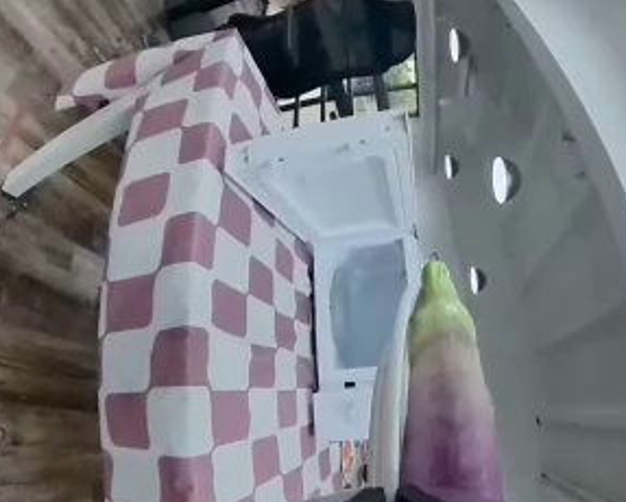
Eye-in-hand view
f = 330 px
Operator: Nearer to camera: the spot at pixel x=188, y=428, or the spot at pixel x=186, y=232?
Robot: spot at pixel x=188, y=428
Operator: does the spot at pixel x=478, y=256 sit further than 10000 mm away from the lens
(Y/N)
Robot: N
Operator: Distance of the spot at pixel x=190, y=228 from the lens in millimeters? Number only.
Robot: 396
